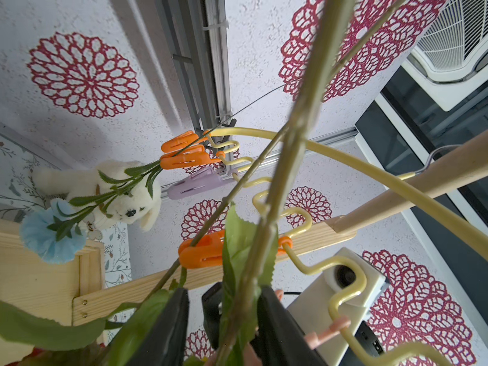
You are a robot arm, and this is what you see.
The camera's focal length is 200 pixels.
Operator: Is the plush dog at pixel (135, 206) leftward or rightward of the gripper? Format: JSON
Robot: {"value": "left"}
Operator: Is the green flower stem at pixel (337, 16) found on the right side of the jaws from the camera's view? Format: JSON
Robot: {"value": true}
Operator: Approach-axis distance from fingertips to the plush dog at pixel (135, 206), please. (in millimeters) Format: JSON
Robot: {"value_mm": 254}
